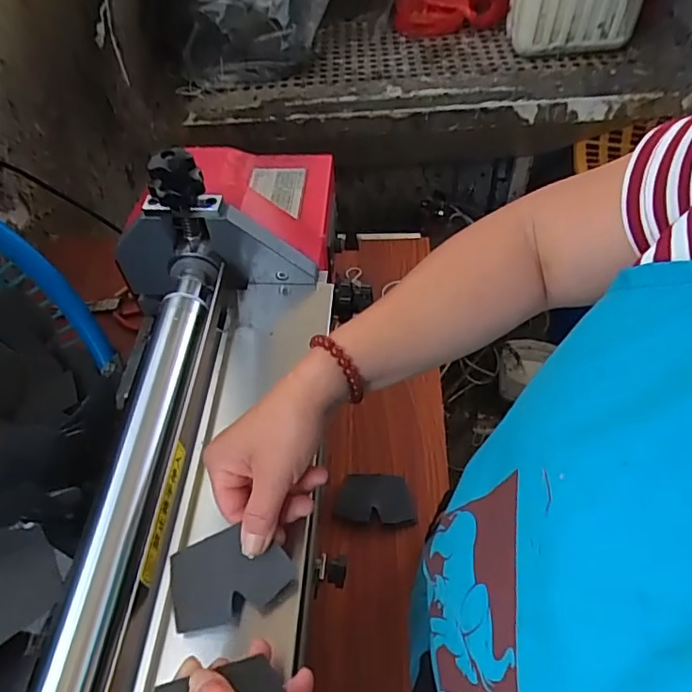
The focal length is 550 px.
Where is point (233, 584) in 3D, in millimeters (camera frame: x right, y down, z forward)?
(-74, 155, 355)

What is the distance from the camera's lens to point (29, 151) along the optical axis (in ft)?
2.961

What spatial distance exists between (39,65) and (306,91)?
0.450 metres

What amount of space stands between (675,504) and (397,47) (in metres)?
1.076

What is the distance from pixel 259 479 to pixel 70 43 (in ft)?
3.092

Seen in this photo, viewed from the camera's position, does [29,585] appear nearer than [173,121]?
Yes

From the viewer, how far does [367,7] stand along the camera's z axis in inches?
43.20

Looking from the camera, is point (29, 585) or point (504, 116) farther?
point (504, 116)

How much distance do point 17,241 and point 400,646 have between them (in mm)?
549

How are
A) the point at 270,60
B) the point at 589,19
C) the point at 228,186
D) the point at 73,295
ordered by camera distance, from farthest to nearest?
the point at 270,60, the point at 589,19, the point at 228,186, the point at 73,295

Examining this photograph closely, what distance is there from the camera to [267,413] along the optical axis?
13.91 inches

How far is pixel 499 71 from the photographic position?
948 mm

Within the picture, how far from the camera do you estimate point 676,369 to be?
0.208 meters

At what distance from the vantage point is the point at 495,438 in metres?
0.308

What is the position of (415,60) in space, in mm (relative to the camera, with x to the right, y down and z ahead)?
(124, -518, 1018)

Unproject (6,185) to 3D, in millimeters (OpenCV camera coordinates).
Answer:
(-527, -247, 837)

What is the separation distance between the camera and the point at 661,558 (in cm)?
18.1

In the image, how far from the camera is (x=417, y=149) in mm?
1017

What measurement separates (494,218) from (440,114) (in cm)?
56.3

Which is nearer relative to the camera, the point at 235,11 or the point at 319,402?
the point at 319,402

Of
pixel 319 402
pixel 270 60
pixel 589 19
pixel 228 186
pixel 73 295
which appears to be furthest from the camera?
pixel 270 60

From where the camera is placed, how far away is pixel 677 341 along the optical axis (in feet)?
0.702

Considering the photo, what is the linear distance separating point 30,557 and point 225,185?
45.2 centimetres
